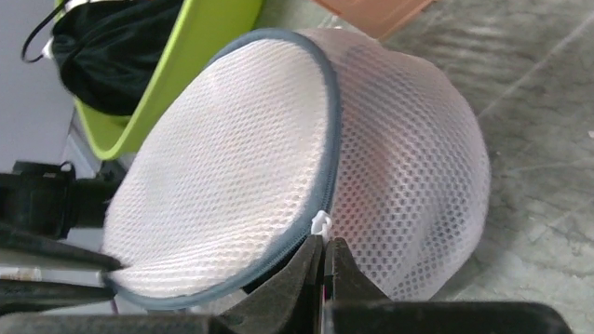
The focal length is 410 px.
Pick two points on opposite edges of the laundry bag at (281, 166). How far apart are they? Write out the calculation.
Real size ≈ 20.2 cm
Edges: (127, 173), (487, 158)
Apparent size = √((487 - 127)² + (173 - 158)²) = 360 px
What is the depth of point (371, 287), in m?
0.094
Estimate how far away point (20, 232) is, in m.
0.168
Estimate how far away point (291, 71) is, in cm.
20.0
